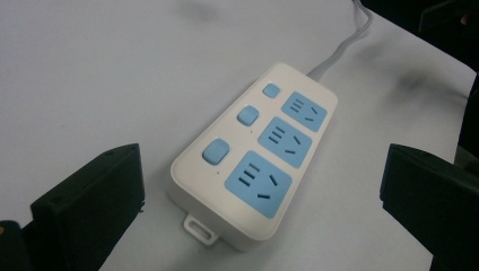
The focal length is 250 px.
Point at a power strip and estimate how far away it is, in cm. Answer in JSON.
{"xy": [238, 169], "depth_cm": 15.4}
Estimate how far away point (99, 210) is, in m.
0.066
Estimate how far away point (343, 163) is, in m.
0.223
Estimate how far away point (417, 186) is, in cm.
7.4
